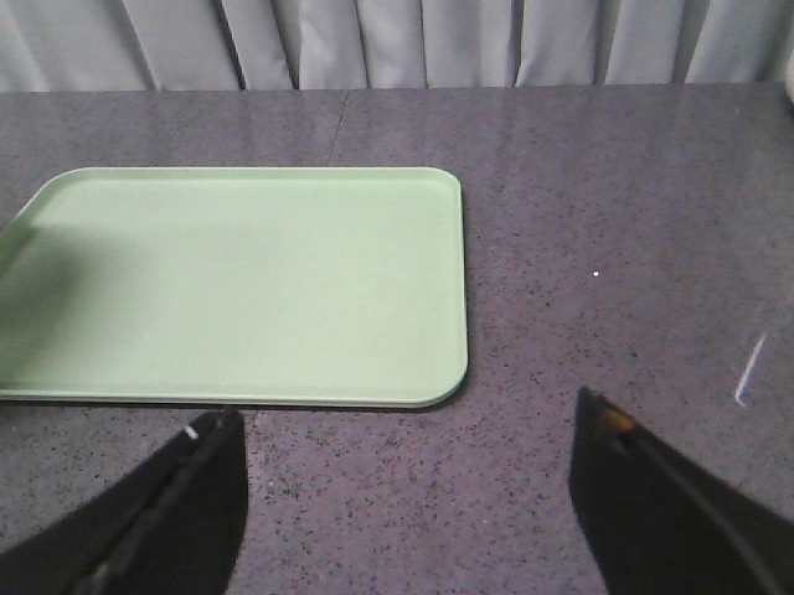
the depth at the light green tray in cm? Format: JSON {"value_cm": 45.3}
